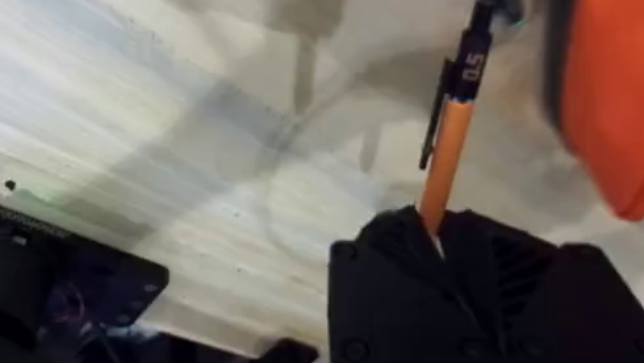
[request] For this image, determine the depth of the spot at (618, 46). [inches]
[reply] Approximately 9.2 in.
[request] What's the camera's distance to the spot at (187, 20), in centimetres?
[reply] Approximately 24.2 cm.
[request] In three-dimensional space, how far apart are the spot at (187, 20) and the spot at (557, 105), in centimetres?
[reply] Approximately 23.7 cm.
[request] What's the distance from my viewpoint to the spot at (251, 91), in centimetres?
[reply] Approximately 27.3 cm.
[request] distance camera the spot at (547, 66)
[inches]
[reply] Approximately 11.6 in.
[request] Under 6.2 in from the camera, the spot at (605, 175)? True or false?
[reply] False.
